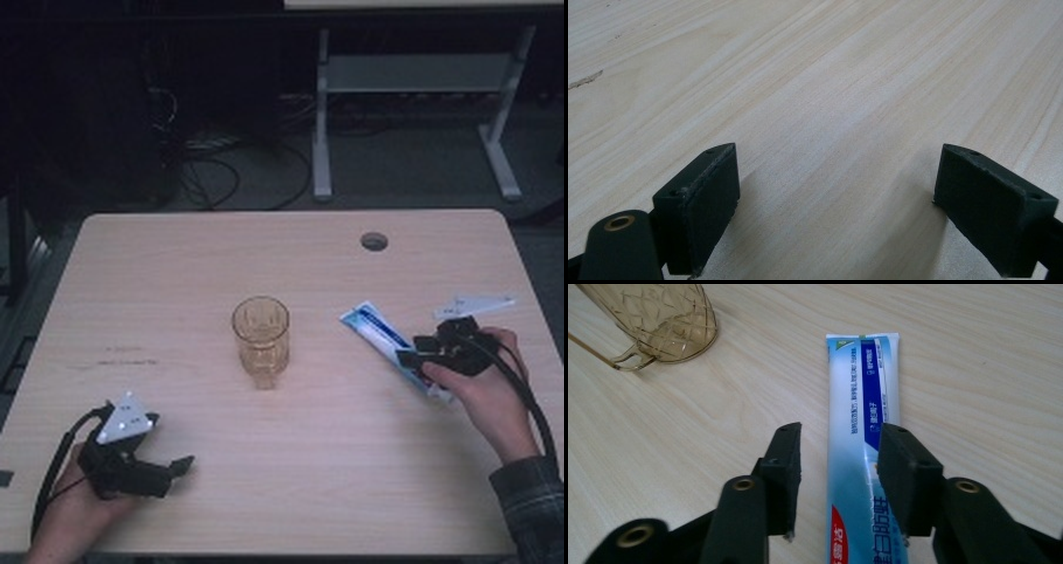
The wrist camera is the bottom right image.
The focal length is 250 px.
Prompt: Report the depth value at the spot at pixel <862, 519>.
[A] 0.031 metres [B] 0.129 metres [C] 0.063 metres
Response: B

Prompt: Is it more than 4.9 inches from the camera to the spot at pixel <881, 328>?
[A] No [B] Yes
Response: B

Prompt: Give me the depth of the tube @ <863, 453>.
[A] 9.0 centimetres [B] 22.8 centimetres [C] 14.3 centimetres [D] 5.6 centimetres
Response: C

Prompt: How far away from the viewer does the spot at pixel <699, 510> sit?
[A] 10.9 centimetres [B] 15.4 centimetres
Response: B

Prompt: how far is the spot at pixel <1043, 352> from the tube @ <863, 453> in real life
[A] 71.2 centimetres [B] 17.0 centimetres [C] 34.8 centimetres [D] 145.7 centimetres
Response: B

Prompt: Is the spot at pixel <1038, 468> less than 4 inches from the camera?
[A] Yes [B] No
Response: B

